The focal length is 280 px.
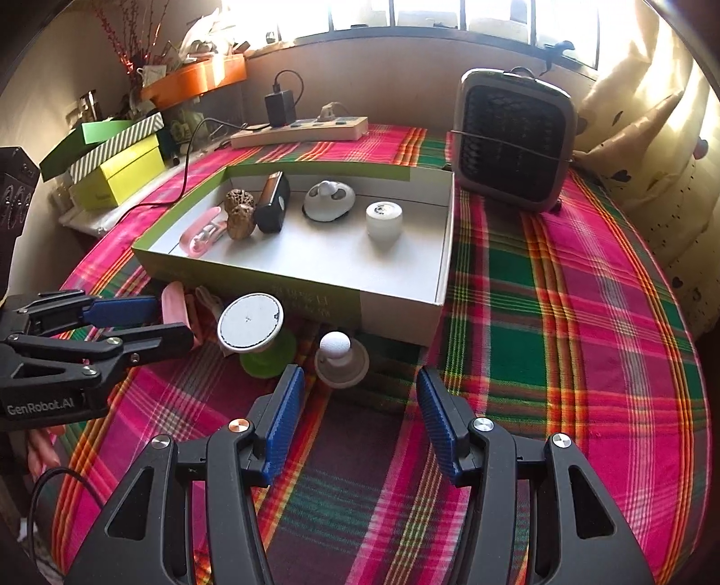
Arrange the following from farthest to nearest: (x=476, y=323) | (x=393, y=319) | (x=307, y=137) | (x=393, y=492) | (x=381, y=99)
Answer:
1. (x=381, y=99)
2. (x=307, y=137)
3. (x=476, y=323)
4. (x=393, y=319)
5. (x=393, y=492)

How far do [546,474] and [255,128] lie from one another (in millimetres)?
587

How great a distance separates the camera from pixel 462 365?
0.440 ft

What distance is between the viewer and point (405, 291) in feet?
0.55

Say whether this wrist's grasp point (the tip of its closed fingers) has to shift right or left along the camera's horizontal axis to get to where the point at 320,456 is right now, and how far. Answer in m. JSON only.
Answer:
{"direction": "left", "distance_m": 0.018}

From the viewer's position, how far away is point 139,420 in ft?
0.38

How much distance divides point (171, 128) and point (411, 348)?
745mm

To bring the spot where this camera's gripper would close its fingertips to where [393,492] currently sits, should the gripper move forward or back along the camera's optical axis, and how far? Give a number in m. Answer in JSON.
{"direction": "back", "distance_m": 0.032}

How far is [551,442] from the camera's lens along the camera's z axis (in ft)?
0.20

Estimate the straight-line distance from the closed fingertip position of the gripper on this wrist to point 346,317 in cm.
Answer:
3.1

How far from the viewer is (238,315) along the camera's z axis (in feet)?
0.40

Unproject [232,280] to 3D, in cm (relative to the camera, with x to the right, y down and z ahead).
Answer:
(-7.2, -1.3, 14.9)

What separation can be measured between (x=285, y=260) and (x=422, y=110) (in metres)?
0.47

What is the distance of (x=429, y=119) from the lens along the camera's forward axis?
459mm

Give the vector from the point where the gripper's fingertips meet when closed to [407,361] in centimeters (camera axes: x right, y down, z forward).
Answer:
(2.4, -0.6, 0.9)

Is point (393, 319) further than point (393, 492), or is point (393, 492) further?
point (393, 319)

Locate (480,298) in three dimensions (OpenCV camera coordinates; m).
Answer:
(0.077, -0.002, 0.162)

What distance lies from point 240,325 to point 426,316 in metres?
0.08

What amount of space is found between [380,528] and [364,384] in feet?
0.23

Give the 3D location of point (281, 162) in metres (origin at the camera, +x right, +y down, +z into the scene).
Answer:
(-0.074, -0.136, 0.238)

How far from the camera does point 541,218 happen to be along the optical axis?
22.1 centimetres

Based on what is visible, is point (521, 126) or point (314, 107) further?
point (314, 107)

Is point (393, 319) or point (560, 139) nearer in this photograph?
point (393, 319)

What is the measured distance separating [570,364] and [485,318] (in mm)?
62

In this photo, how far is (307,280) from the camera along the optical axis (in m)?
0.13

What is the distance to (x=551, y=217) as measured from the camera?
22.4cm

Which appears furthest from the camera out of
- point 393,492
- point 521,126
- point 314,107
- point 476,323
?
point 314,107
